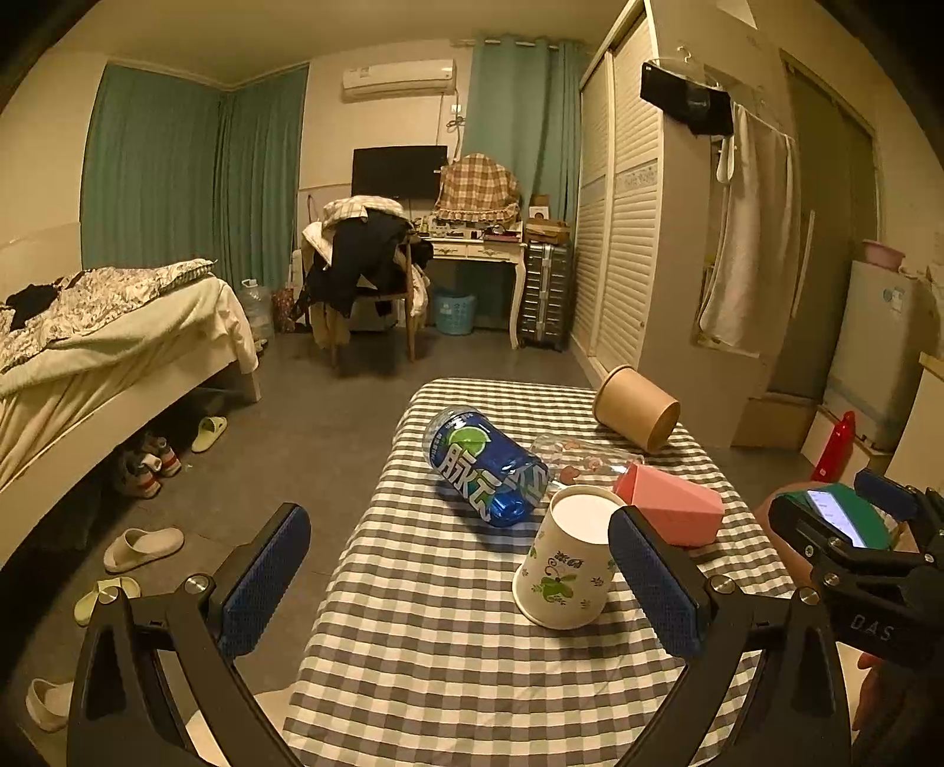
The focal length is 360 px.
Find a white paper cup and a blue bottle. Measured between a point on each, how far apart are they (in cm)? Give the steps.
White paper cup: pixel (561, 582), depth ≈ 19.4 cm
Blue bottle: pixel (493, 472), depth ≈ 27.1 cm
Gap across the image ≈ 6.6 cm
Depth gap = 27.1 − 19.4 = 7.7 cm
Total distance = √(gap across the image² + depth gap²) = √(6.6² + 7.7²) = 10.1 cm
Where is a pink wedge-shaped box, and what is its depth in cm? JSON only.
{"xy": [686, 512], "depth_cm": 24.1}
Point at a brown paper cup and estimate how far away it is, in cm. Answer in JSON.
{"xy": [631, 403], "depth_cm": 40.0}
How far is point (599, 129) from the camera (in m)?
1.66
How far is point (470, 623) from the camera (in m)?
0.21
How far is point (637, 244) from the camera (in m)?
1.33
